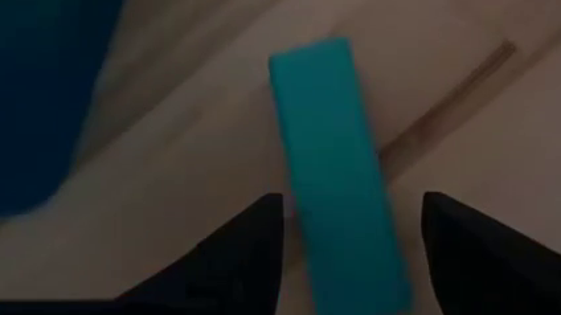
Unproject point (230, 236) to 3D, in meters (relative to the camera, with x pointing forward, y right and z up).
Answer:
(0.082, -0.009, -0.015)

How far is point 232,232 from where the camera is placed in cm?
8.3

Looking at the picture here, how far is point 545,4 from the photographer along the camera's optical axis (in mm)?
123

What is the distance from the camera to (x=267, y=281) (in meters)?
0.090

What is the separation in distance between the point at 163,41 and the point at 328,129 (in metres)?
0.069

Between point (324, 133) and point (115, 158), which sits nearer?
point (324, 133)

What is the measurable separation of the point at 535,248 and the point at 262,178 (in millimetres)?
77

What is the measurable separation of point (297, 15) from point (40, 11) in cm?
7.2

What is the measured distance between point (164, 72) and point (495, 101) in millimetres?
104

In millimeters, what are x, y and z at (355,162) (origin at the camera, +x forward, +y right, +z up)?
(110, 19, -1)

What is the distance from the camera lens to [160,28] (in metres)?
0.147

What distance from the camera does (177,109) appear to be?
0.140 m

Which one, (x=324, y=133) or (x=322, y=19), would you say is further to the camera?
(x=322, y=19)

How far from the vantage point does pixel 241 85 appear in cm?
13.7

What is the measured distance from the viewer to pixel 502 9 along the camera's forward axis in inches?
4.93

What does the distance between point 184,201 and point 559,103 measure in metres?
0.114

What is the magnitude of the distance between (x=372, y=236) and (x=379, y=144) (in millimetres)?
31

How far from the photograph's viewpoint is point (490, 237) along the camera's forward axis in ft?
0.252

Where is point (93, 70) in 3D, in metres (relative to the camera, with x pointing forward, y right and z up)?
(0.143, -0.060, 0.028)

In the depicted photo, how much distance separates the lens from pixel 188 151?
0.447 ft

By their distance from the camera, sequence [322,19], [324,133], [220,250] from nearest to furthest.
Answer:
[220,250] → [324,133] → [322,19]

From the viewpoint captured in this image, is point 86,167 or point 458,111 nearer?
point 458,111

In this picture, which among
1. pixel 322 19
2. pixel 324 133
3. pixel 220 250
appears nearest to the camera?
pixel 220 250
